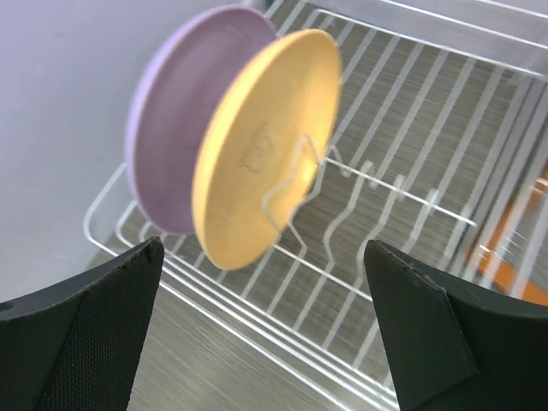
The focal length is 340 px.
Along the viewing direction, how far away is the surface at 175,241? Report lengths in centimetres. Leave out the unit.
37.8
Does the surface at 211,25 lie beyond 11 centimetres of the camera?
Yes
Can you see whether the surface at 73,127 or the surface at 91,289 is farther from the camera?
surface at 73,127
the depth at the surface at 134,211? Report lengths in centimetres. Leave out the unit.
40.2
distance from camera to the surface at 84,295? Report lengths in centimetres. Leave out the unit.
8.6
the depth at the surface at 107,282? Report lengths in centimetres. Leave out the unit.
9.8
